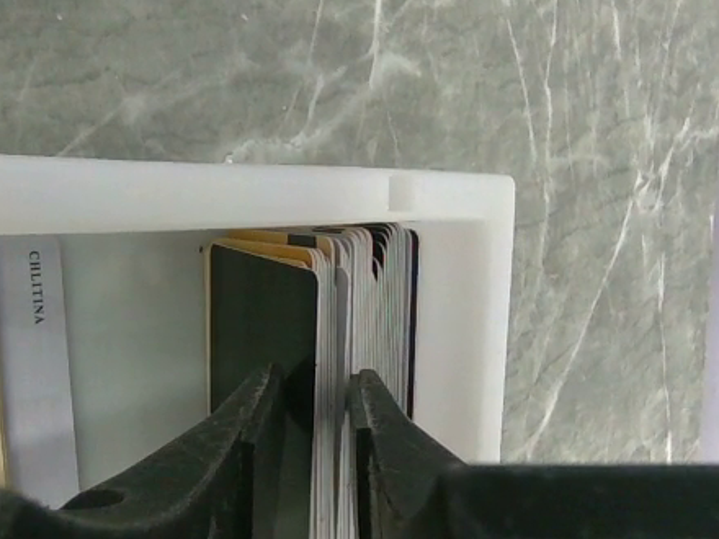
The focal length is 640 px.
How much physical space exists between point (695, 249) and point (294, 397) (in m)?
0.31

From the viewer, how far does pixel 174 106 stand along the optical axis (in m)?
0.18

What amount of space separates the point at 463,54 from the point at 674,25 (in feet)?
0.52

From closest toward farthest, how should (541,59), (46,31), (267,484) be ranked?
(267,484), (46,31), (541,59)

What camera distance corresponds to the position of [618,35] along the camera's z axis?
30.5 centimetres

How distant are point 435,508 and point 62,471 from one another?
0.513ft

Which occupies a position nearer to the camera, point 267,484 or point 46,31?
point 267,484

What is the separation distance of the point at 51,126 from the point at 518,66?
181mm

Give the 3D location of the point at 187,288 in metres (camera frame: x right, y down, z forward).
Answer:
(-0.050, 0.005, 0.184)

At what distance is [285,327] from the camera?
5.77 inches

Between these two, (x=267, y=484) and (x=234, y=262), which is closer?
(x=267, y=484)

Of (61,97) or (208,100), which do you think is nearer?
(61,97)

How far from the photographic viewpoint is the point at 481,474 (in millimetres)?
37

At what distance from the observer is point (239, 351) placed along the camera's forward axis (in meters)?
0.16

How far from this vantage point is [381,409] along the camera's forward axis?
0.11 m

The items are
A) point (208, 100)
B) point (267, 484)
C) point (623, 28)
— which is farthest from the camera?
point (623, 28)

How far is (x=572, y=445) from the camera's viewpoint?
31.7 cm

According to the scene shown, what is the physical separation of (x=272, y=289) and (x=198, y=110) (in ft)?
0.21

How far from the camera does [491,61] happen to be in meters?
0.25

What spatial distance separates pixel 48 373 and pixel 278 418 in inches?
2.54

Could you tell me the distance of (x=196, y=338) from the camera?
187 mm

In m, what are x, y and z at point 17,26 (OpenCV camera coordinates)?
(-0.081, -0.057, 0.151)

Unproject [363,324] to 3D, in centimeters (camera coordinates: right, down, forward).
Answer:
(0.1, 1.3, 14.6)
